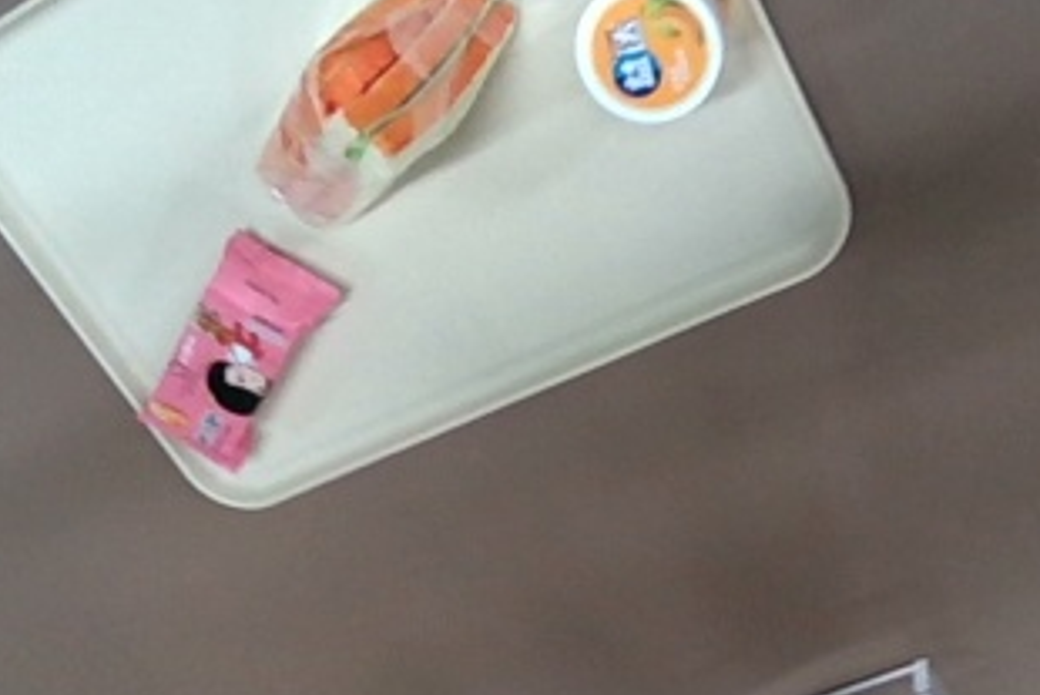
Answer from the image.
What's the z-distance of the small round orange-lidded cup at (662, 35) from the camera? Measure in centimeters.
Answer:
47.2 centimeters
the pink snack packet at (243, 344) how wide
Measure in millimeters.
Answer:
49 millimeters
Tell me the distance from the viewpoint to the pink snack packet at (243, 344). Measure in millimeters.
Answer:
616 millimeters
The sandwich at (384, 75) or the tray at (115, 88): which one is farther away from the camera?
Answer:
The tray
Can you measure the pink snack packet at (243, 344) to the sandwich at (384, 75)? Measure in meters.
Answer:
0.188 meters
